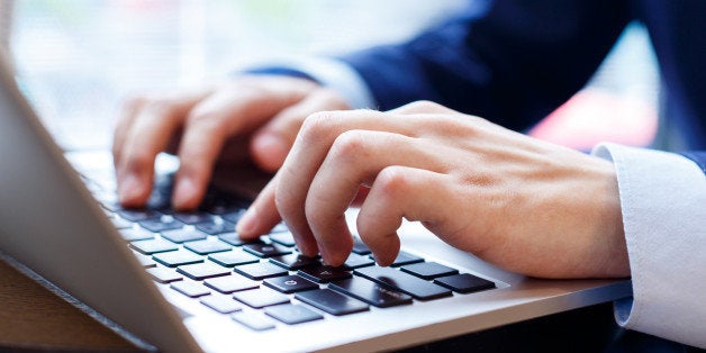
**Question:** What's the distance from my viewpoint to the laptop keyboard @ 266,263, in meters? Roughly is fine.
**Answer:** Looks like 0.51 m.

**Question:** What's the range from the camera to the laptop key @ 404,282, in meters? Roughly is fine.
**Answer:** 0.48 m.

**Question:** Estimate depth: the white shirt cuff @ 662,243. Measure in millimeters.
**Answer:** It's about 500 mm away.

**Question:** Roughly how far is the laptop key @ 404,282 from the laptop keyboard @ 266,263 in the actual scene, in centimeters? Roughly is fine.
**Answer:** ~6 cm

